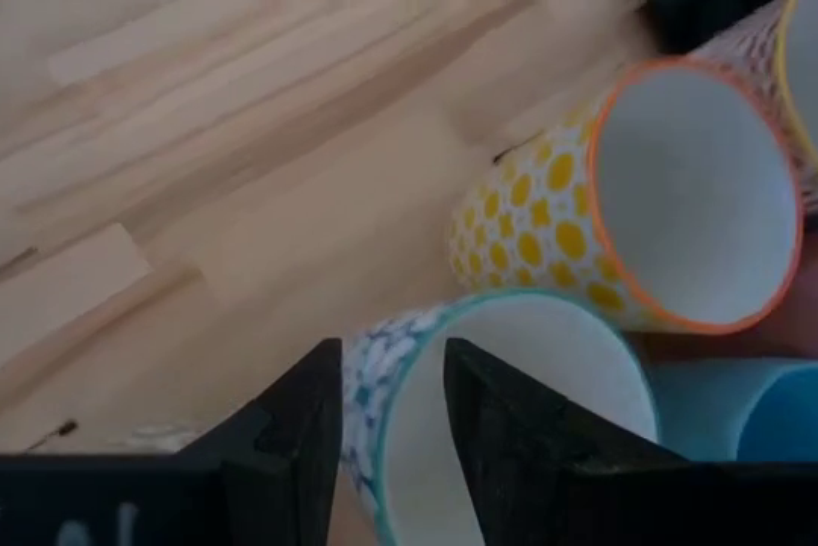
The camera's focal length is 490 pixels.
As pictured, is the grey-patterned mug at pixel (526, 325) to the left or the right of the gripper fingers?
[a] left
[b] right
[b] right
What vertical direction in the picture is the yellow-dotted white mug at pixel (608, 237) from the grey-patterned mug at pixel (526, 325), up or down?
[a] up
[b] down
[a] up
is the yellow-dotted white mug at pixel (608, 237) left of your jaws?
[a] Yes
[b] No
[b] No
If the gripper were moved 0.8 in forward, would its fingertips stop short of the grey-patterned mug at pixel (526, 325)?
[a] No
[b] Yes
[b] Yes
